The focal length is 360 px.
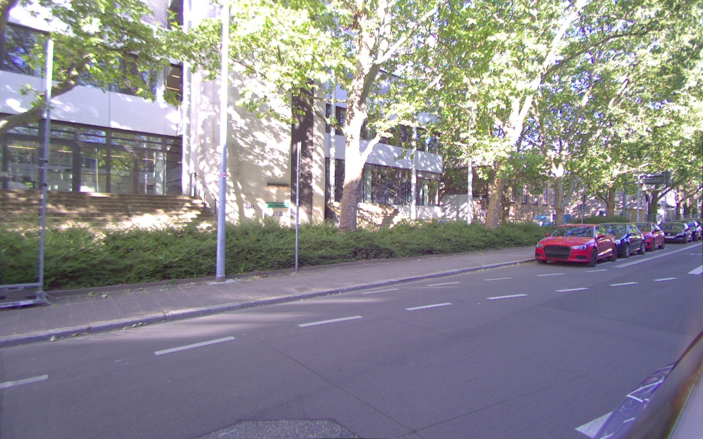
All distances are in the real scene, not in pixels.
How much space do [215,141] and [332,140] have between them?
7211 millimetres

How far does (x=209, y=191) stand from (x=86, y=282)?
1015 centimetres

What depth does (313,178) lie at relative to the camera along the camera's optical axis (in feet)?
63.8

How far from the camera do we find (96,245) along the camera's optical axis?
7.25 meters

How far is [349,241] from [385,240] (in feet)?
5.41

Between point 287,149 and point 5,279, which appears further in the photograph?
point 287,149

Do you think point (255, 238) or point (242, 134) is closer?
point (255, 238)

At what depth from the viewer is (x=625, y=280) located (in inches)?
350

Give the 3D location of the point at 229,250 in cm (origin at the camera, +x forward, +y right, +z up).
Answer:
(895, -289, -82)

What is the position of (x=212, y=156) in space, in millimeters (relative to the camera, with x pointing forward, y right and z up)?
(16521, -6094, 2602)

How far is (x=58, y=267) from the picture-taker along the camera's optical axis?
6.41 meters

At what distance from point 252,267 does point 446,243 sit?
802 cm

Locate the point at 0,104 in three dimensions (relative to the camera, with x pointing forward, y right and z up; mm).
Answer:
(15166, -14455, 4470)

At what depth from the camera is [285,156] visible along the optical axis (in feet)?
60.1

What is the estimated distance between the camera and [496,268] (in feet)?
37.5

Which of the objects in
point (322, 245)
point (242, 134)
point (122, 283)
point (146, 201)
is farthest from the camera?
point (242, 134)

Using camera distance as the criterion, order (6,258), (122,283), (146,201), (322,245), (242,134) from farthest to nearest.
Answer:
(242,134) → (146,201) → (322,245) → (122,283) → (6,258)

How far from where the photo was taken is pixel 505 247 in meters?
16.4

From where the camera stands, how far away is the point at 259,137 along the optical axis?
1741 centimetres

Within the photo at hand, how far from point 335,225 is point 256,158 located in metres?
6.95

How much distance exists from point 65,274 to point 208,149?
10818 millimetres

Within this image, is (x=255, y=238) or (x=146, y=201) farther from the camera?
(x=146, y=201)

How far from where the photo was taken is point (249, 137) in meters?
17.1
